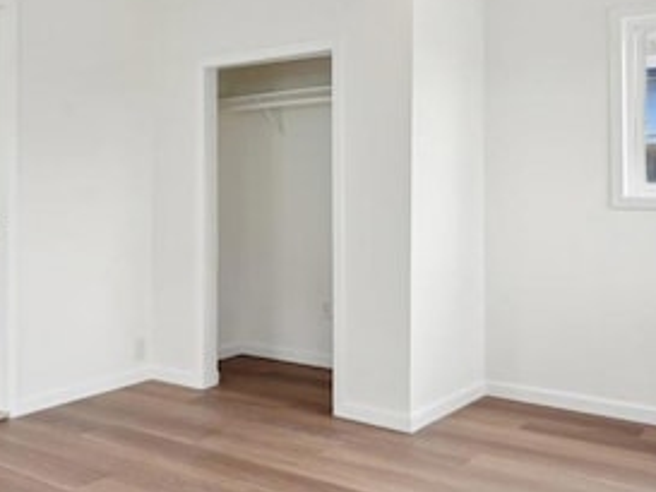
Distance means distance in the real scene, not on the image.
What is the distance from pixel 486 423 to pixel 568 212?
123 centimetres

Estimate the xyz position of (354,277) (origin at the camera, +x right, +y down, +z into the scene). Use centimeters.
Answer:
(12, 15, 435)

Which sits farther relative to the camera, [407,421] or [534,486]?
[407,421]

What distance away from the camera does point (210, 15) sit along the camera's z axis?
476 centimetres

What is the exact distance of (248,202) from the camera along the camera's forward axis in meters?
5.85

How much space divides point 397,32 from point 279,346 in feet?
8.57

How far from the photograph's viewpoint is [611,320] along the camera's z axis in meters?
4.54

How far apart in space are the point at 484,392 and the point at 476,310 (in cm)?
48

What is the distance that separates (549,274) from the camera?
472 centimetres

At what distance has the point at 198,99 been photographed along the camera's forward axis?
4.85m

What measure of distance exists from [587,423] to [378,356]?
1132mm

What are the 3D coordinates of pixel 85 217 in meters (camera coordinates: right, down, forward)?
(-1.44, -0.17, 4.62)

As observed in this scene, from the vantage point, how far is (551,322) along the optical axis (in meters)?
4.73

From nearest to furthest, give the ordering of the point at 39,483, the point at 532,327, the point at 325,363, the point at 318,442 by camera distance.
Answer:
the point at 39,483 < the point at 318,442 < the point at 532,327 < the point at 325,363

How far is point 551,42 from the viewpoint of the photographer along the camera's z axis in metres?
4.59

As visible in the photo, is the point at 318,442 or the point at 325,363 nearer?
the point at 318,442

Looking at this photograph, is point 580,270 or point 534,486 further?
point 580,270

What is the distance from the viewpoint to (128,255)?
4952mm

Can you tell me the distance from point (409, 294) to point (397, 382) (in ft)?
1.51

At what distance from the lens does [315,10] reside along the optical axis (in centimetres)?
436

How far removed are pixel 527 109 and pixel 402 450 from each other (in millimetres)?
2043

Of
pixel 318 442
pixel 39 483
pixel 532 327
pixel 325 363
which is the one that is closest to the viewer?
pixel 39 483

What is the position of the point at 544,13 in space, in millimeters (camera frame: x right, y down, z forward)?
(1196, -1319, 4592)
